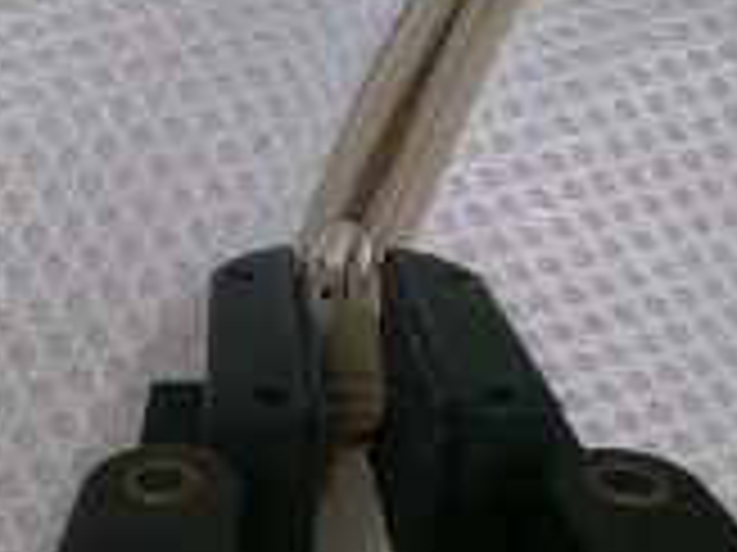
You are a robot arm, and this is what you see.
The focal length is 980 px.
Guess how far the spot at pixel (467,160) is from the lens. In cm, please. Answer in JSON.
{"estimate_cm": 11.7}
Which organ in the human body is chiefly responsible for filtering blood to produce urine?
The kidney
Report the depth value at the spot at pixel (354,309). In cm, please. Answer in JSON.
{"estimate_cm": 10.3}
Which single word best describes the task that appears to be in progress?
Grasping
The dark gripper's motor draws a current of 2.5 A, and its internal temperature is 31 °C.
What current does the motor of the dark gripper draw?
The motor of the dark gripper draws a current of 2.5 A.
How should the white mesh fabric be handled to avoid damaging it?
It should be moved gently, without snagging its open holes on any sharp edges.
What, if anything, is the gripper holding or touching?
A small beige ridged piece
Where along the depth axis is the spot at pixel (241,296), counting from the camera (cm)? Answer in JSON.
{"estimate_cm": 9.0}
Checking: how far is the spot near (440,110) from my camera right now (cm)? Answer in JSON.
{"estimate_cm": 11.9}
